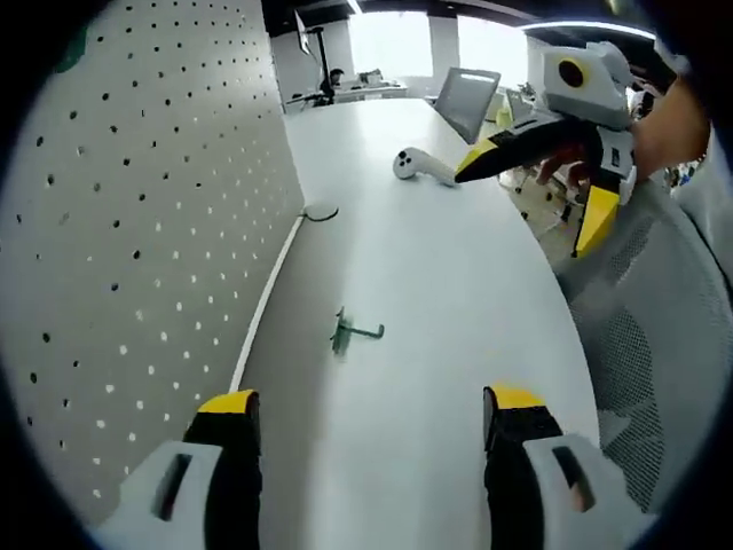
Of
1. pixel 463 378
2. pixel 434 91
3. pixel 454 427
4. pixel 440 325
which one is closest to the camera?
pixel 454 427

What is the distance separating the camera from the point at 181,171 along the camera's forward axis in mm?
124

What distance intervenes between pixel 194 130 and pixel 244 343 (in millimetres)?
204

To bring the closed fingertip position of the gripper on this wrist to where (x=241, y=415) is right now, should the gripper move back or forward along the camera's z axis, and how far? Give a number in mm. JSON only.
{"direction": "back", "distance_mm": 48}

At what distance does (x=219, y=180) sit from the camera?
0.558 feet

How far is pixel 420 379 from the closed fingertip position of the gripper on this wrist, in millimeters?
87

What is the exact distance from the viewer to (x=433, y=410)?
17.0 cm

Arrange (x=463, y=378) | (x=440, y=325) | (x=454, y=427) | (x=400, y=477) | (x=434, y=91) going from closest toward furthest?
(x=400, y=477)
(x=454, y=427)
(x=463, y=378)
(x=440, y=325)
(x=434, y=91)

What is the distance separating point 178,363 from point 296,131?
104.0cm

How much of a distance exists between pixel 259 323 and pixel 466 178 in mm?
247

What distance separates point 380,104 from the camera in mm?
1173

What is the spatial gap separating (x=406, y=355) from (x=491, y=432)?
0.462 ft

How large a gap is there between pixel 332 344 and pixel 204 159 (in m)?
0.198

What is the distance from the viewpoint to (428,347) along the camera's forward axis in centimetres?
20.9

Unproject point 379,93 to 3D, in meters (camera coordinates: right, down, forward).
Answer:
(0.132, -2.458, 2.504)

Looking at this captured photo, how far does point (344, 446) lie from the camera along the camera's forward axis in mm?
158

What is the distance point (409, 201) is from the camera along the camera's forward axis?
371mm

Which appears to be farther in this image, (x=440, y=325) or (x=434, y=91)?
(x=434, y=91)

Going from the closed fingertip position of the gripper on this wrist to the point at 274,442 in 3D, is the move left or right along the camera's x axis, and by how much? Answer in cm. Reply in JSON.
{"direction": "left", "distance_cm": 7.8}

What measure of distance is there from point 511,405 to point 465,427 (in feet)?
0.352

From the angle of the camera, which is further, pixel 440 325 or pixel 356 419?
pixel 440 325

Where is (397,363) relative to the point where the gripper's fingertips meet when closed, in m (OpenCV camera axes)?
(0.027, 0.023, 0.078)

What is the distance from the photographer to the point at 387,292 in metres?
0.255

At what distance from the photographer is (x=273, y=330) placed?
23.5cm

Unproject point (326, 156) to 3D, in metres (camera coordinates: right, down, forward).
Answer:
(-0.110, -0.319, 0.563)

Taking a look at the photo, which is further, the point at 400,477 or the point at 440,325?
the point at 440,325

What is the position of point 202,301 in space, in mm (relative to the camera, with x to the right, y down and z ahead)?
(-134, 18, 160)
